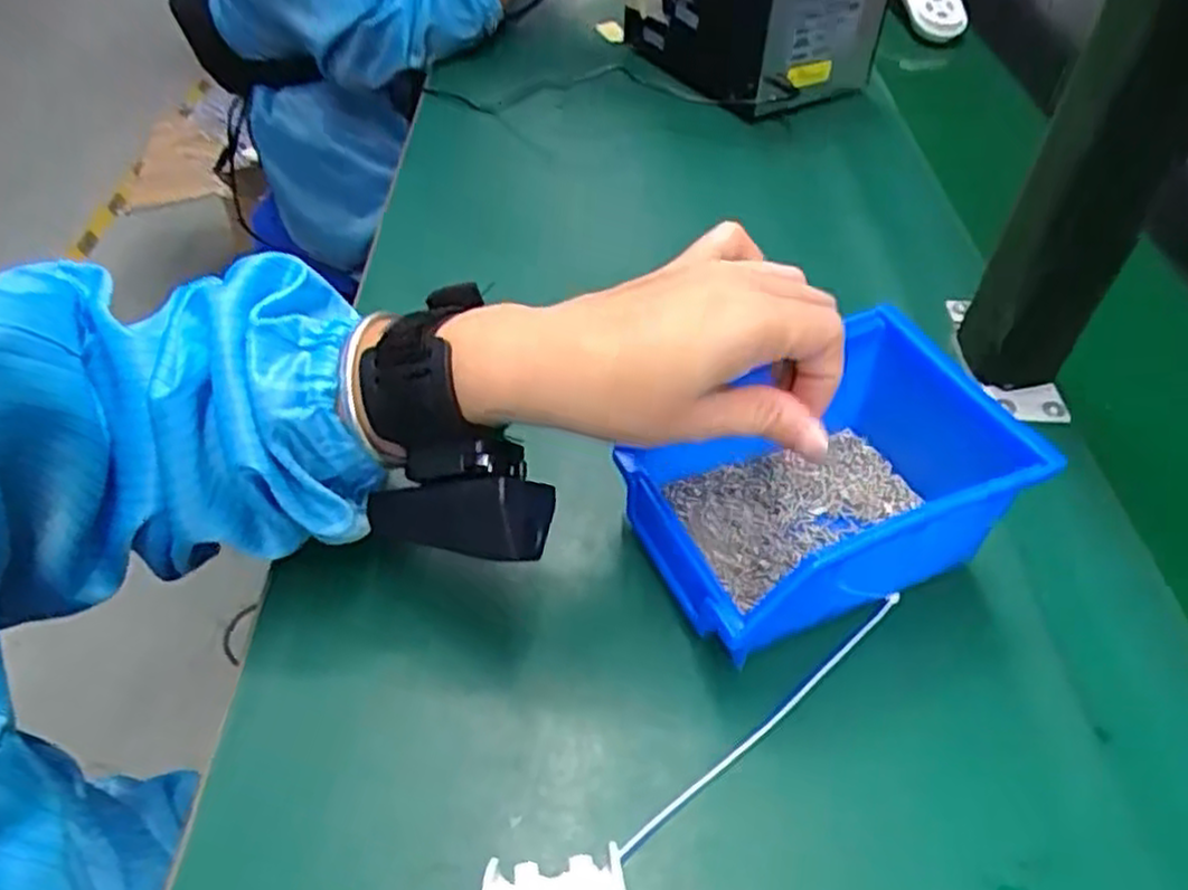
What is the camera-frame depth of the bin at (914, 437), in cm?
35.2
